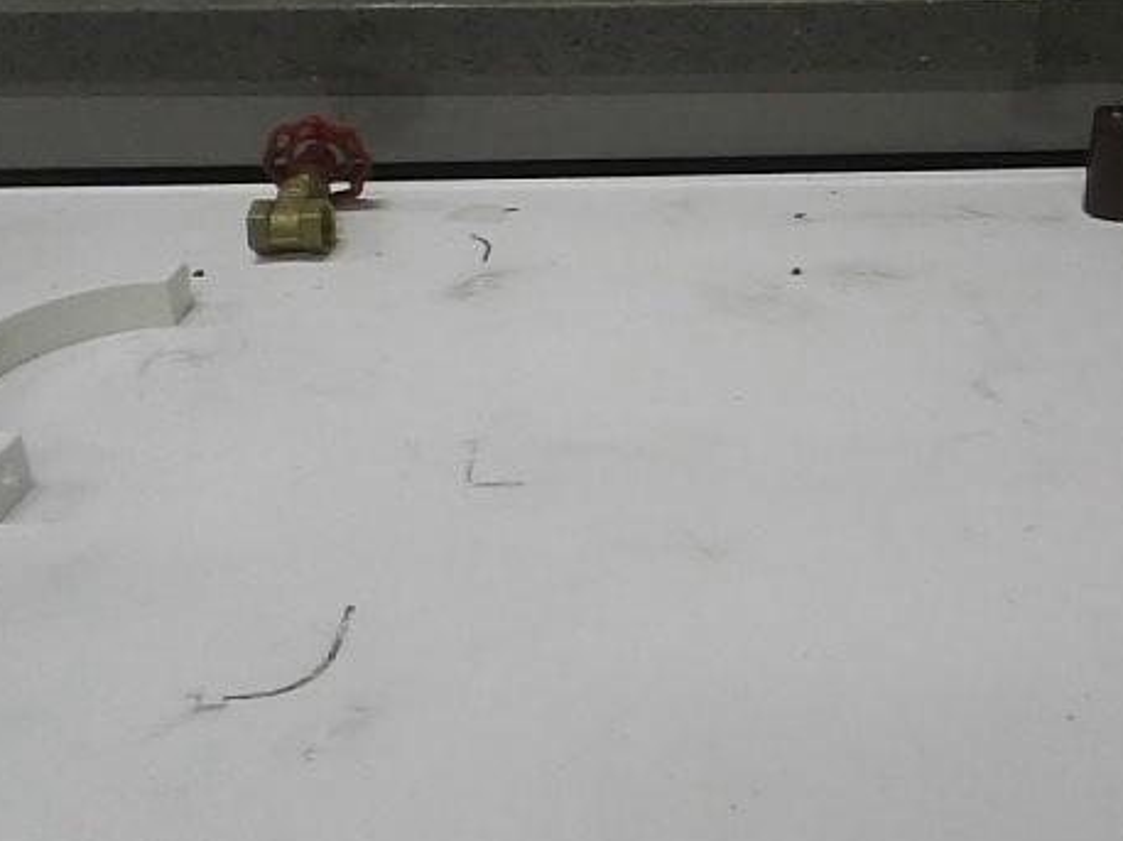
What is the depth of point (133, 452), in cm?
42.4
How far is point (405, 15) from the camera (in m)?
0.617
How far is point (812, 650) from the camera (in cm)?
33.1
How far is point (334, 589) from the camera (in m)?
0.356
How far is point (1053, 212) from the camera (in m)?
0.608
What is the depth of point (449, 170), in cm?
66.2
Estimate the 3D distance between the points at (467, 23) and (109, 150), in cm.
21.9
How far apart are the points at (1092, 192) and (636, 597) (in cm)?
33.7
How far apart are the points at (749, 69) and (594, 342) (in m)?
0.203
